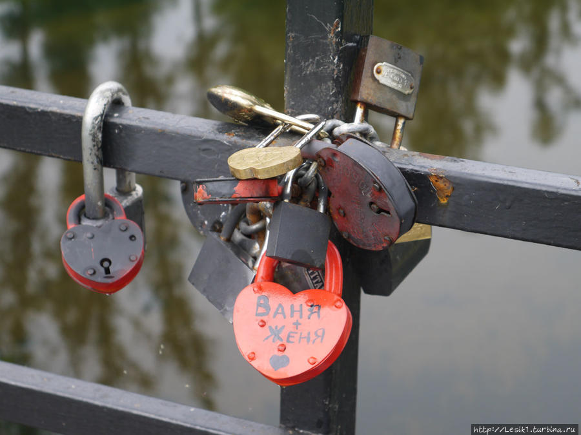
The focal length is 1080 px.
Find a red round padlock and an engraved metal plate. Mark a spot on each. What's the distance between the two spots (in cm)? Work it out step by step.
Red round padlock: pixel (292, 324), depth ≈ 70.9 cm
Engraved metal plate: pixel (394, 77), depth ≈ 78.2 cm
Gap in the image plane ≈ 18.7 cm
Depth gap = 78.2 - 70.9 = 7.3 cm
Straight-line distance = sqrt(gap in the image plane^2 + depth gap^2) = sqrt(18.7^2 + 7.3^2) = 20.1 cm
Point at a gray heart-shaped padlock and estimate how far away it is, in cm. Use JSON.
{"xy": [102, 249], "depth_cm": 80.9}
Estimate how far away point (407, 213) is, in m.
0.700
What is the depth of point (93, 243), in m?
0.811
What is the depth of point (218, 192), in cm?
71.2
